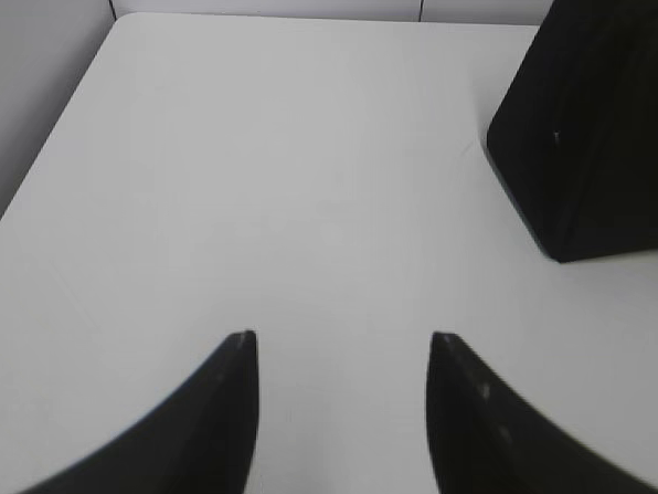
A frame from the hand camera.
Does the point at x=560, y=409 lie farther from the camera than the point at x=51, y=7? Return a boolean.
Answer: False
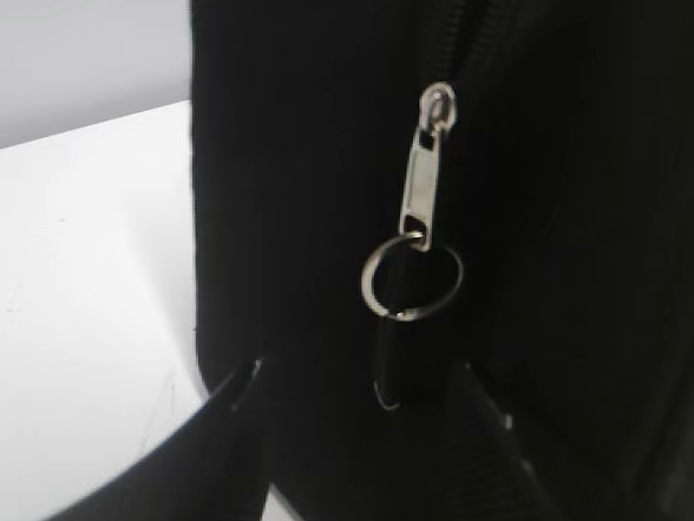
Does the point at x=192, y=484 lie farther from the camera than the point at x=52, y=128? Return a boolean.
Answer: False
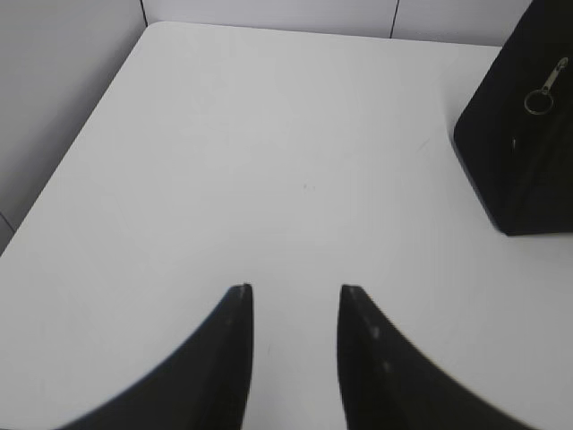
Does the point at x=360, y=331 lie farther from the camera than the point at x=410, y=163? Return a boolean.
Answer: False
